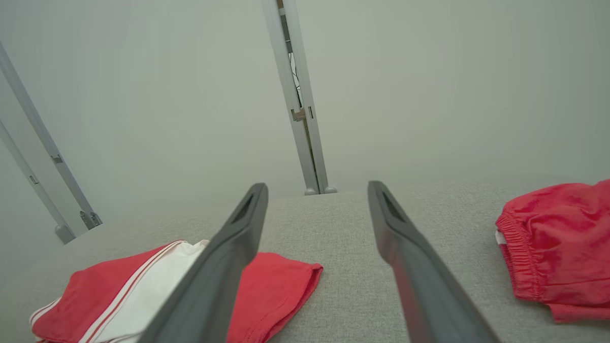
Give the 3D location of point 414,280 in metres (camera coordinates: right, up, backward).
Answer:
(0.030, -0.030, -0.067)

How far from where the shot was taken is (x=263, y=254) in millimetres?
321

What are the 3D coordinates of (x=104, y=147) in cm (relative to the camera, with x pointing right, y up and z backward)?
(-74.9, 8.9, -92.2)

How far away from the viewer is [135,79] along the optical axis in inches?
30.89

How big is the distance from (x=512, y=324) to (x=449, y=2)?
0.652 metres

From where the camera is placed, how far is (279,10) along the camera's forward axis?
0.635 m

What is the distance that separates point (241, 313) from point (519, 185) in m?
0.460

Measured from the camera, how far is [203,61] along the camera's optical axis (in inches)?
28.47

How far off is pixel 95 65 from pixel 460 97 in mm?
1107

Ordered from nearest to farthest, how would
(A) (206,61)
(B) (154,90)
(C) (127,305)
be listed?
1. (C) (127,305)
2. (A) (206,61)
3. (B) (154,90)

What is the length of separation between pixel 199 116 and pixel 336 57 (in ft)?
1.517

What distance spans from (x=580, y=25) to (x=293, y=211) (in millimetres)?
773

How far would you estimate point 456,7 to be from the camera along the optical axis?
55.9cm

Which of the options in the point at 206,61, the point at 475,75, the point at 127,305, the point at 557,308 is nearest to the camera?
the point at 557,308

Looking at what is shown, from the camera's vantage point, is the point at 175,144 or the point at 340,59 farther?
the point at 175,144

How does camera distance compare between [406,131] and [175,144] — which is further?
[175,144]

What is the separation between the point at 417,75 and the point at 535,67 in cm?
27.5

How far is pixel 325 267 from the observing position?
12.10 inches

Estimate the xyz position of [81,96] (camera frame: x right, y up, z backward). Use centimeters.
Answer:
(-78.2, 26.3, -84.8)

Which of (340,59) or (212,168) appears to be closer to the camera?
(340,59)

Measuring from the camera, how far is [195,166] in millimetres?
879

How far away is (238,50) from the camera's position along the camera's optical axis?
2.273 feet

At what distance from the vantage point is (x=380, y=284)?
0.271 metres
